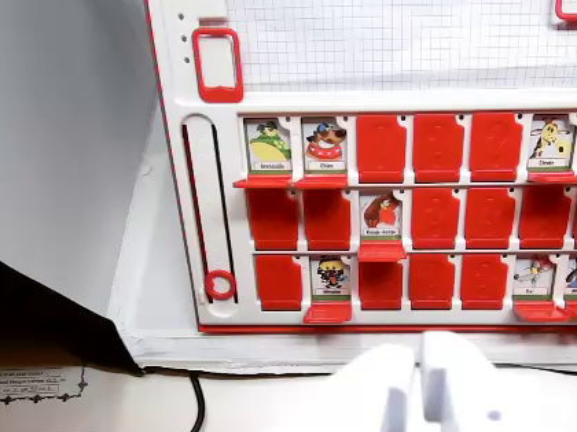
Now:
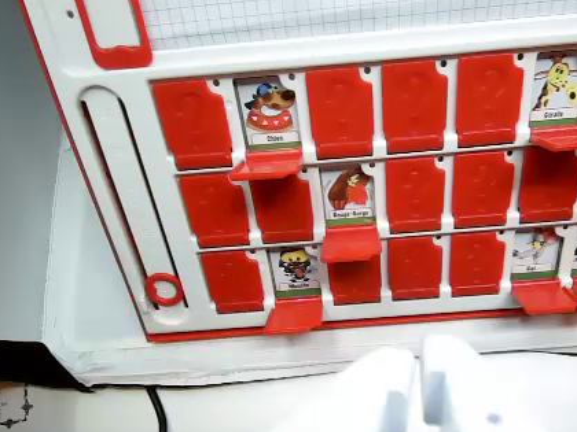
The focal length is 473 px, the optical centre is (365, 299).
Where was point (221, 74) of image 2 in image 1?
[292, 113]
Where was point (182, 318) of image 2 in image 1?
[231, 312]
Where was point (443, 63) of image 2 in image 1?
[460, 117]
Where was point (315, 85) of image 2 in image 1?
[362, 126]
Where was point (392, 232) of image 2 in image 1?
[414, 248]
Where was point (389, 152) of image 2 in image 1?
[416, 182]
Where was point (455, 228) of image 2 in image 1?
[466, 248]
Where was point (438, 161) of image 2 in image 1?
[455, 192]
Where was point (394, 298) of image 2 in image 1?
[413, 307]
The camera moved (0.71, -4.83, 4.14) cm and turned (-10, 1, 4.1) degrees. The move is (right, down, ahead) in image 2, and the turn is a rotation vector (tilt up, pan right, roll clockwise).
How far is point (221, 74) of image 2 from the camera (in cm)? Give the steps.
Match in image 1: (292, 113)
Lens distortion: small
Corrected for the turn = (292, 113) rotated by (10, -1, -4.1) degrees = (259, 16)
Shift in y = 16 - 74 = -58 px
Pixels from centre = 16 - 299 = -283 px
Depth = (focal length * move down - pixels from centre * move ahead) / shift = (473 * (-4.83) - (-283) * 4.14) / (-58) = (-2284.59 - (-1171.62)) / (-58) = -1112.97 / (-58) = 19.2 cm
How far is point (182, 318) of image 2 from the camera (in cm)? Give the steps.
Match in image 1: (231, 312)
Lens distortion: small
Corrected for the turn = (231, 312) rotated by (10, -1, -4.1) degrees = (219, 239)
Shift in y = 239 - 318 = -79 px
Pixels from centre = 239 - 299 = -60 px
Depth = (focal length * move down - pixels from centre * move ahead) / shift = (473 * (-4.83) - (-60) * 4.14) / (-79) = (-2284.59 - (-248.4)) / (-79) = -2036.19 / (-79) = 25.8 cm
